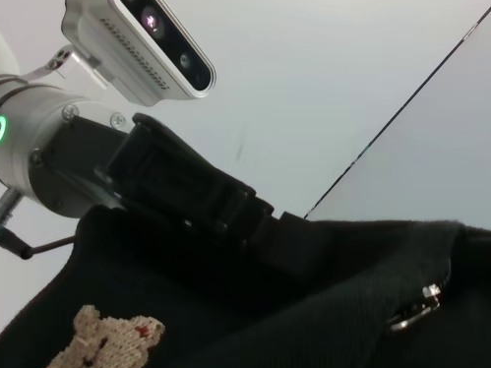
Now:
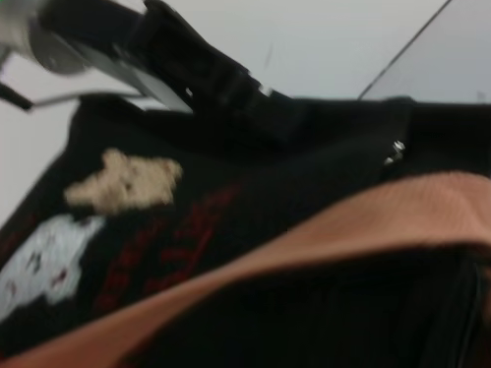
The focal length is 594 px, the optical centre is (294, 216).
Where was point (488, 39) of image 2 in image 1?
[452, 142]
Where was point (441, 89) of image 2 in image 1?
[409, 189]
